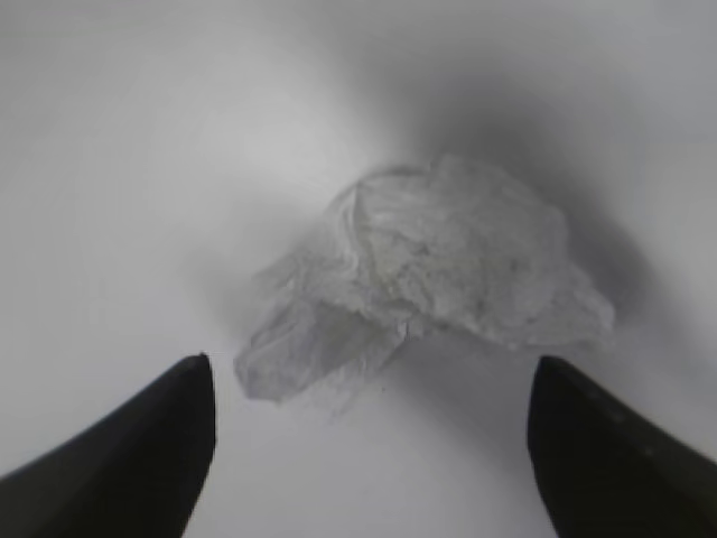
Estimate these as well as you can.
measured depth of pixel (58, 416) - 17.2 centimetres
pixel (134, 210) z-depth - 16.6 centimetres
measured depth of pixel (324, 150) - 16.3 centimetres
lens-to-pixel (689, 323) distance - 18.0 centimetres
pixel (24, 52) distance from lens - 16.0 centimetres
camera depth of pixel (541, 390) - 11.2 centimetres
